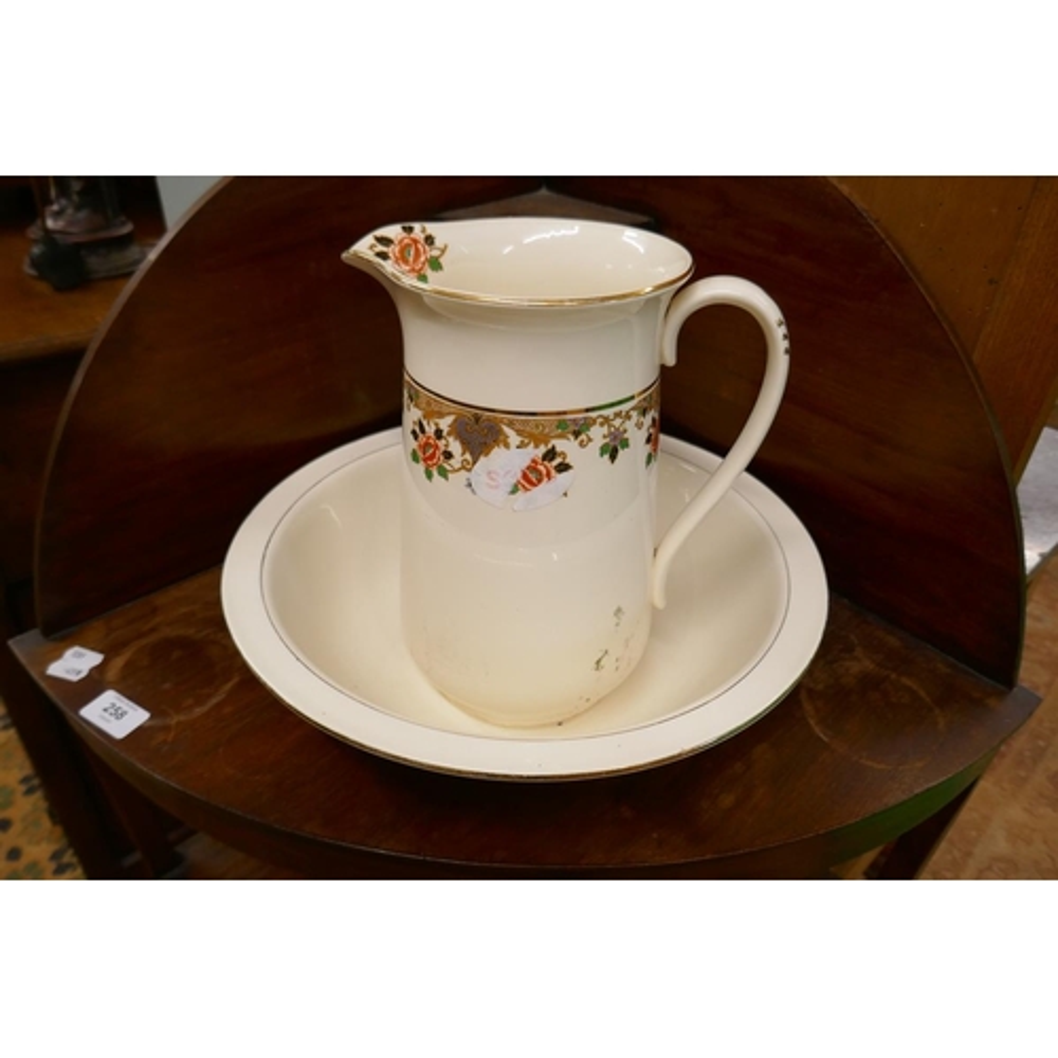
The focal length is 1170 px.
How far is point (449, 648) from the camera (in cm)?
67.1
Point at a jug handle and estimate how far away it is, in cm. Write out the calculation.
Pixel: (758, 415)
Edge pixels: (661, 606), (745, 280)
Size in the image = √((745 − 661)² + (606 − 280)²) = 337 px
Actual size ≈ 18.1 cm
Distance from the camera = focal length × actual size ÷ size in the image = 1170 × 18.1 ÷ 337 = 62.8 cm
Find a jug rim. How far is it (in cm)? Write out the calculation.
Pixel: (595, 284)
Edge pixels: (341, 254), (692, 267)
Size in the image = √((692 − 341)² + (267 − 254)²) = 351 px
Actual size ≈ 19.6 cm
Distance from the camera = focal length × actual size ÷ size in the image = 1170 × 19.6 ÷ 351 = 65.3 cm
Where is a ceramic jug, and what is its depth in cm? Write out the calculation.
Pixel: (542, 447)
Edge pixels: (521, 722), (555, 219)
Size in the image = √((555 − 521)² + (722 − 219)²) = 504 px
Actual size ≈ 27.3 cm
Distance from the camera = focal length × actual size ÷ size in the image = 1170 × 27.3 ÷ 504 = 63.4 cm
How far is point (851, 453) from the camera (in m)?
0.74
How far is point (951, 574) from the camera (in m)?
0.71
